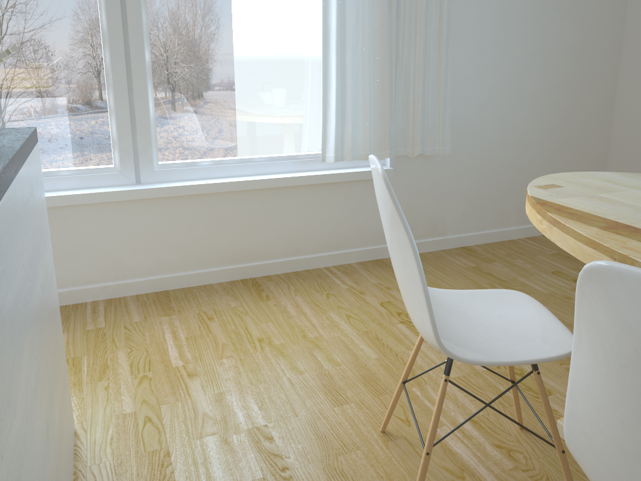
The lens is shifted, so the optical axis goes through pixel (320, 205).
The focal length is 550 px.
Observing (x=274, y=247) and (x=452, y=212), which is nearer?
(x=274, y=247)

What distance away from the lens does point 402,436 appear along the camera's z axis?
5.62ft

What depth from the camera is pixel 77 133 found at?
102 inches

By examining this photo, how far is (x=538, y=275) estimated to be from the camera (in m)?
3.00

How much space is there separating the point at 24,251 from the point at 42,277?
0.26m

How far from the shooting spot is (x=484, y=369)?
2.09m

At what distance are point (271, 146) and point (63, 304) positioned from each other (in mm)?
1286

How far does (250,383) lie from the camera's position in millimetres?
1997

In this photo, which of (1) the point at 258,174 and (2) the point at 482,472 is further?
(1) the point at 258,174

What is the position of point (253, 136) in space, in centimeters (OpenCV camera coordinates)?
(-35, -36, 291)

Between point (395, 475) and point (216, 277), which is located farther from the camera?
point (216, 277)

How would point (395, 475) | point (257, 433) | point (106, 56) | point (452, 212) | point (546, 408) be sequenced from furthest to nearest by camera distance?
point (452, 212)
point (106, 56)
point (257, 433)
point (395, 475)
point (546, 408)

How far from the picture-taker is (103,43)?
8.30 ft

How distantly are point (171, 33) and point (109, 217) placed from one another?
3.02 ft

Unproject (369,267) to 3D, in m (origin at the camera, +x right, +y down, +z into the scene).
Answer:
(0.28, 0.35, 3.14)

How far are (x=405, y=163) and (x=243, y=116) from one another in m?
0.97

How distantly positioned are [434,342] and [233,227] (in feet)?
5.96

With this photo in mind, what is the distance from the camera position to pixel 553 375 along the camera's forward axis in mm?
2046

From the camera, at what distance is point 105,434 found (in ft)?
5.66

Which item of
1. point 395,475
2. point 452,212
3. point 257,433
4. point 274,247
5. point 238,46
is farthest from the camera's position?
point 452,212

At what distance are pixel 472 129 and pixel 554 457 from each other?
209 centimetres

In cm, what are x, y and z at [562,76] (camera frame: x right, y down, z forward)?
(152, -81, 348)

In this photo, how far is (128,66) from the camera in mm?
2623
